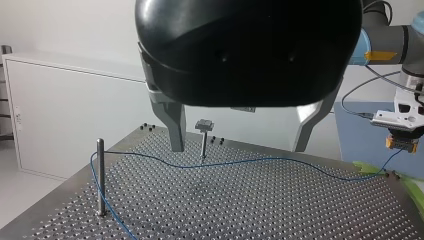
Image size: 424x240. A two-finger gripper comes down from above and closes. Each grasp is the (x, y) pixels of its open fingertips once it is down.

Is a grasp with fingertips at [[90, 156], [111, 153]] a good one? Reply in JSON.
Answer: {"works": true}

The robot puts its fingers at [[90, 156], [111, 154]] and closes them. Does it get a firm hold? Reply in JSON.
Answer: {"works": true}

